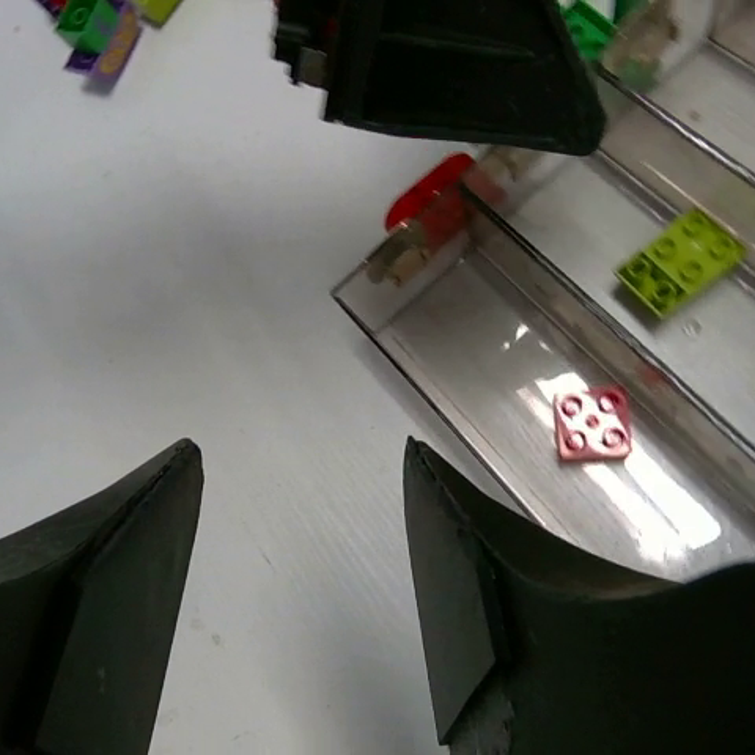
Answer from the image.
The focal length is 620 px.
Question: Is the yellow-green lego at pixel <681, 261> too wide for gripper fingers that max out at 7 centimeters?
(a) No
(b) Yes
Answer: (a) No

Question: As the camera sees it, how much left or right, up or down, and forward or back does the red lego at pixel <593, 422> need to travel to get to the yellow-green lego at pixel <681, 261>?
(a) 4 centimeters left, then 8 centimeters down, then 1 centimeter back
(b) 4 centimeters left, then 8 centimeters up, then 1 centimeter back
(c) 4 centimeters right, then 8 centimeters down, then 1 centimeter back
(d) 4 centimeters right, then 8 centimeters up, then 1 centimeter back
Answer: (d) 4 centimeters right, then 8 centimeters up, then 1 centimeter back

